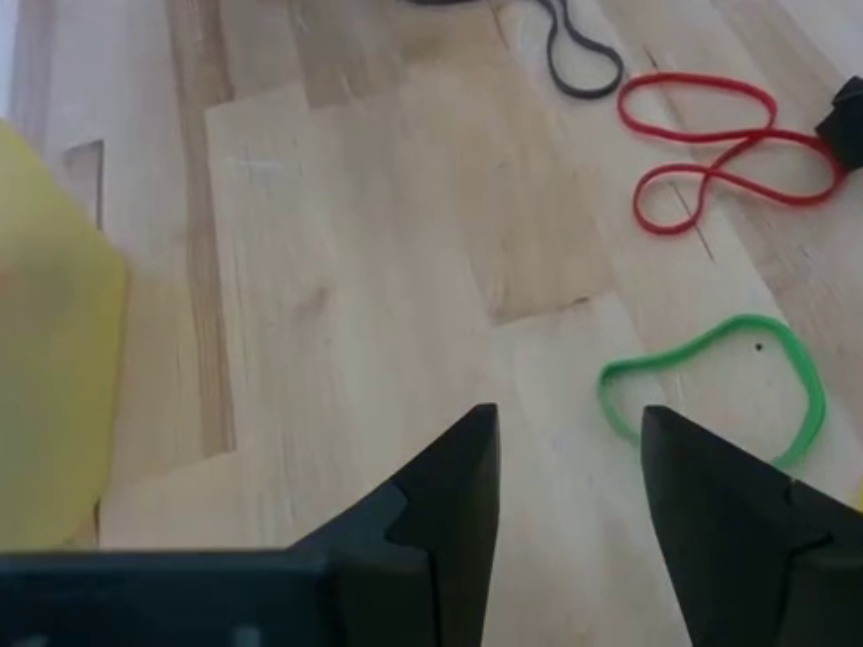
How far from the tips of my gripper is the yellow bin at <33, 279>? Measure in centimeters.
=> 15.9 centimeters.
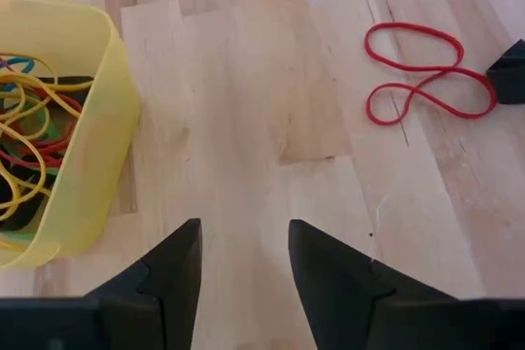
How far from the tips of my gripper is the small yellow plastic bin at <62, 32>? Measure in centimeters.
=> 14.6 centimeters.
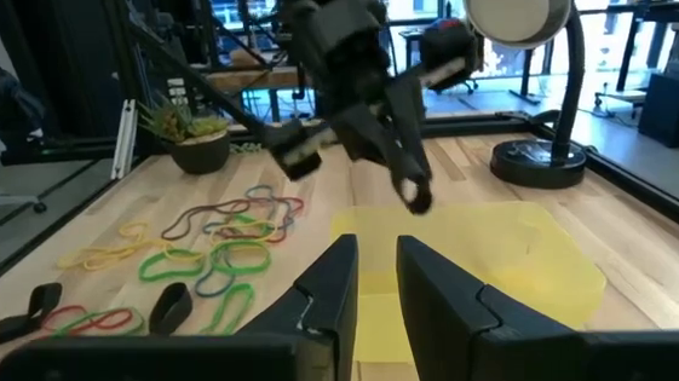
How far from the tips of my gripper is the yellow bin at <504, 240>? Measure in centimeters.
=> 28.8 centimeters.
